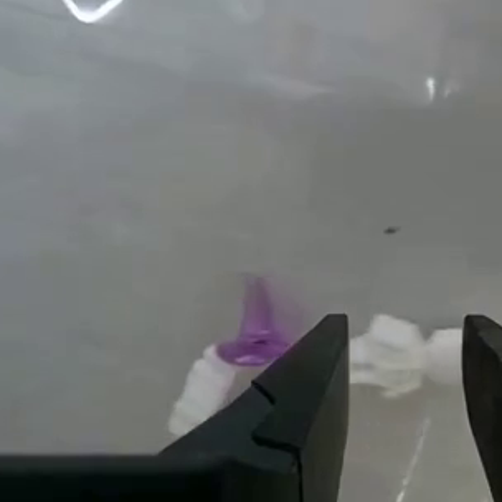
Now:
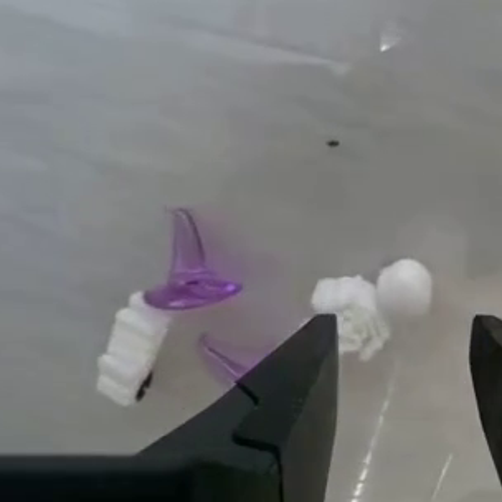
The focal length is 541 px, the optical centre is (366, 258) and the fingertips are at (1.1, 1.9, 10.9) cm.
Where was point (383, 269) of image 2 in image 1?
[437, 329]
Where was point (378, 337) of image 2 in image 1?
[415, 377]
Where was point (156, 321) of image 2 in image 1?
[225, 373]
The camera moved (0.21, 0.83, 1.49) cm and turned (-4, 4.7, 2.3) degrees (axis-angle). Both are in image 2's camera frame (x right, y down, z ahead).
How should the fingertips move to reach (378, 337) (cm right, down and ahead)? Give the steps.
Match in image 1: (415, 377)
Lens distortion: small
Without the rotation = (415, 377) rotated by (4, -4.7, -2.3) degrees = (374, 336)
Parallax in x = 374 - 378 = -4 px, too small to triangulate
Estimated depth: about 13.2 cm
Right of the camera = (x - centre x) * depth / focal length = (378 - 366) * 13.2 / 541 = 0.3 cm
Down from the camera = (y - centre y) * depth / focal length = (337 - 258) * 13.2 / 541 = 1.9 cm
Offset = (right, down, depth) - fingertips = (0.3, 1.9, 13.2) - (1.1, 1.9, 10.9) = (-0.8, 0.0, 2.3) cm
Would closing now pinch that exact spot? no
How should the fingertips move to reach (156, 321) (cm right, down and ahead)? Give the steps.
Match in image 1: (225, 373)
Lens distortion: small
Without the rotation = (225, 373) rotated by (4, -4.7, -2.3) degrees = (183, 343)
Parallax in x = 183 - 156 = 27 px
Pixels from centre = 183 - 366 = -183 px
Depth = (focal length * move right - pixels from centre * move ahead) / parallax = (541 * 0.21 - (-183) * 1.49) / 27 = (113.61 - (-272.67)) / 27 = 386.28 / 27 = 14.3 cm
Right of the camera = (x - centre x) * depth / focal length = (156 - 366) * 14.3 / 541 = -5.6 cm
Down from the camera = (y - centre y) * depth / focal length = (321 - 258) * 14.3 / 541 = 1.7 cm
Offset = (right, down, depth) - fingertips = (-5.6, 1.7, 14.3) - (1.1, 1.9, 10.9) = (-6.7, -0.2, 3.4) cm
Would closing now pinch that exact spot? no
